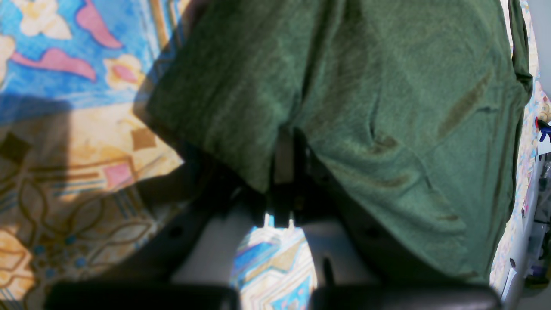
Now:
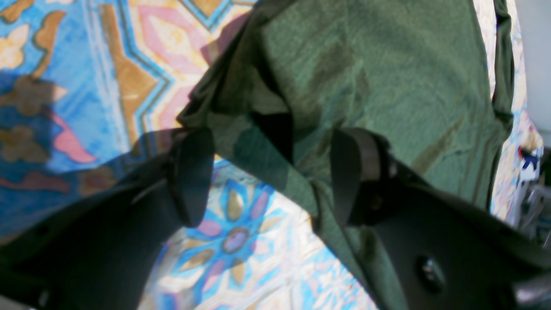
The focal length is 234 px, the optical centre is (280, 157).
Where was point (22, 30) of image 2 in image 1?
out of view
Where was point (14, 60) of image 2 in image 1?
out of view
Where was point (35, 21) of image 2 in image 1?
out of view
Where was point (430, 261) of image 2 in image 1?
on the gripper
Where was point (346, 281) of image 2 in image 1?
hidden
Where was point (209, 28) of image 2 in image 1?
out of view
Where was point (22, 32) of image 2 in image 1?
out of view
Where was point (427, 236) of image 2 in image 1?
on the gripper
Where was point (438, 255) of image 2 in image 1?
on the gripper
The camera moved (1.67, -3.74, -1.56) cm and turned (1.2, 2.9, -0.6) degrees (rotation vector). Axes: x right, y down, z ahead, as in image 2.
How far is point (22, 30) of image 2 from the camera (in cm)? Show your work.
Same point in image 1: out of view, so can't triangulate
Estimated depth ≈ 7.3 cm
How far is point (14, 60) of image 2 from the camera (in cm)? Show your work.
Same point in image 1: out of view, so can't triangulate
Estimated depth ≈ 7.3 cm
